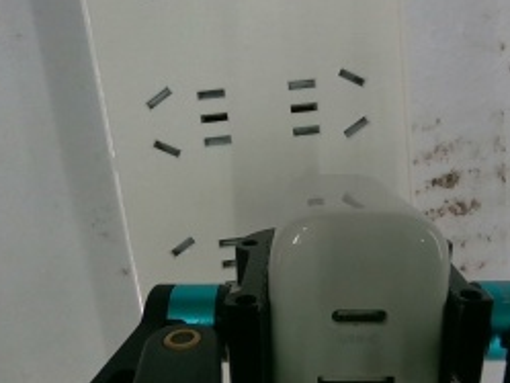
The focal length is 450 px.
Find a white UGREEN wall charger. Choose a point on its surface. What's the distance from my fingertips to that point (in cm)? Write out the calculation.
Where the fingertips would meet: pixel (327, 265), depth ≈ 11.2 cm
White UGREEN wall charger: pixel (361, 252), depth ≈ 7.3 cm
Ahead = object depth − fingertip depth = 7.3 − 11.2 = -3.9 cm
Right of the fingertips ≈ 0.3 cm
Down from the fingertips ≈ -0.4 cm
Straight-line distance = √(ahead² + right² + down²) = √((-3.9)² + 0.3² + (-0.4)²) = 3.9 cm
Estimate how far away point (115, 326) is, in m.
0.163
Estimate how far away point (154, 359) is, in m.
0.066
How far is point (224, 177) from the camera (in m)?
0.127
